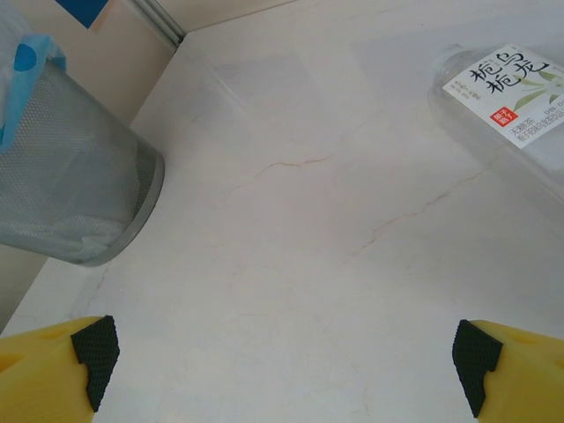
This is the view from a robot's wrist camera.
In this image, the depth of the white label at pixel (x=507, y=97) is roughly 22 centimetres.
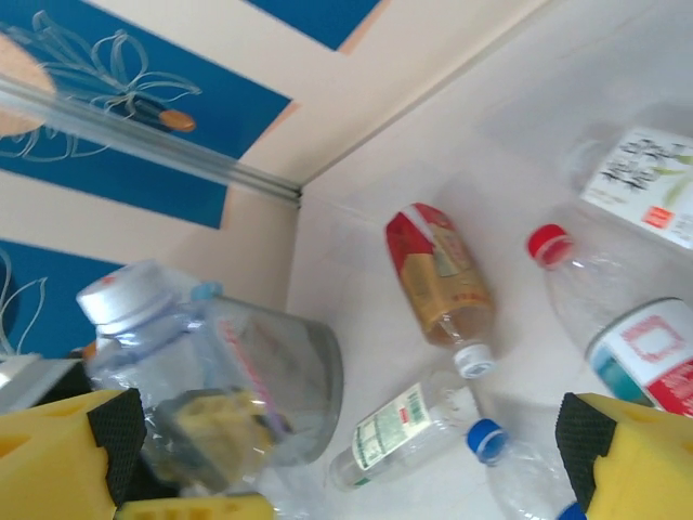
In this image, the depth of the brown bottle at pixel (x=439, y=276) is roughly 39 centimetres.
